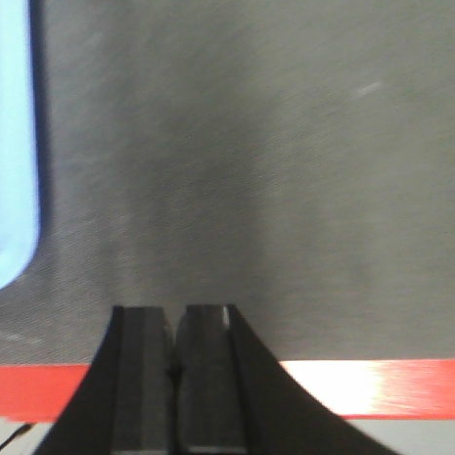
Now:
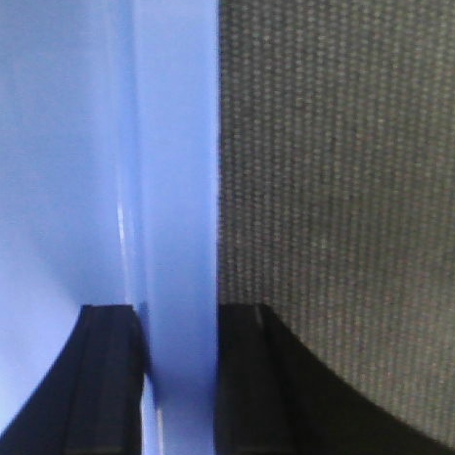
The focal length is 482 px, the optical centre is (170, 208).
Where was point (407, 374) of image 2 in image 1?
[129, 108]
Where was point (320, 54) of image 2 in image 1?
out of view
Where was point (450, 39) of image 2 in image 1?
out of view
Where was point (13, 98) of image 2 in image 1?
out of view
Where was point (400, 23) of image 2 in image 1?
out of view
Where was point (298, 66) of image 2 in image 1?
out of view
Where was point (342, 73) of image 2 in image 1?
out of view
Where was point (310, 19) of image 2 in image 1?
out of view
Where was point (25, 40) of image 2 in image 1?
out of view
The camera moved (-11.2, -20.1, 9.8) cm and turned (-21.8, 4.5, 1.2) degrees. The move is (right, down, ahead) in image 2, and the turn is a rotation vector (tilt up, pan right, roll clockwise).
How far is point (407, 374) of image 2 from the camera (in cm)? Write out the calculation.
In image 1: (129, 108)
Lens distortion: small
Without the rotation = (129, 108) rotated by (21.8, -4.5, -1.2) degrees = (75, -112)
Parallax in y = -112 − 374 = -486 px
Pixels from centre = -112 − 208 = -320 px
Depth = (focal length × move down − pixels from centre × move ahead) ÷ parallax = (482 × (-20.1) − (-320) × 9.8) ÷ (-486) = (-9688.2 − (-3136)) ÷ (-486) = -6552.2 ÷ (-486) = 13.5 cm
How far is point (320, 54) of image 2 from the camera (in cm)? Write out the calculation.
In image 1: out of view, so can't triangulate
Estimated depth ≈ 11.1 cm
